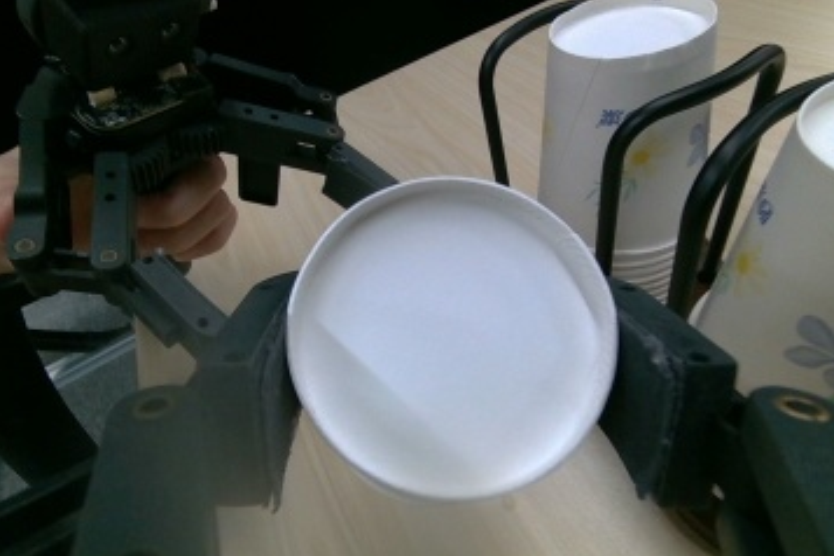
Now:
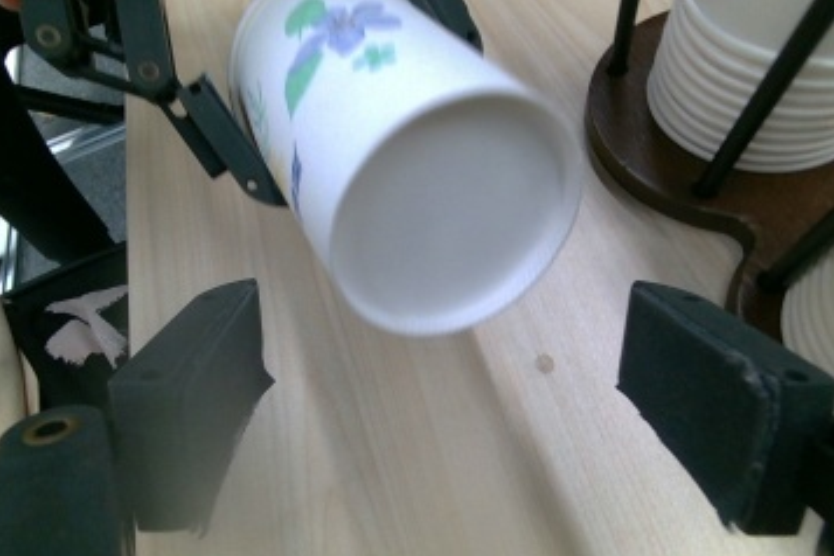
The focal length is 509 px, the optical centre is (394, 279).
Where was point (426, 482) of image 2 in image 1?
out of view
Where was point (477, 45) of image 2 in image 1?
hidden
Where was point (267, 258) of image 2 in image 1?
hidden
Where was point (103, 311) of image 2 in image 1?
hidden
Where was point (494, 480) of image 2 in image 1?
out of view
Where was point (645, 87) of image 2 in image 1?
hidden
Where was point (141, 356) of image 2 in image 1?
on the gripper
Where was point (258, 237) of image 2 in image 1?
hidden
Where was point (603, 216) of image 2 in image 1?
hidden
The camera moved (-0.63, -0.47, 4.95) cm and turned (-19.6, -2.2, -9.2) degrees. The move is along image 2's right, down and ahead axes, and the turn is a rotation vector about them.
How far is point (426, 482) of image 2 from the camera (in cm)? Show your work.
Same point in image 1: out of view, so can't triangulate
Depth by eye: about 16.2 cm
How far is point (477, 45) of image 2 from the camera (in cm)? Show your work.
Same point in image 1: hidden, so can't triangulate
Depth by eye: about 15.0 cm
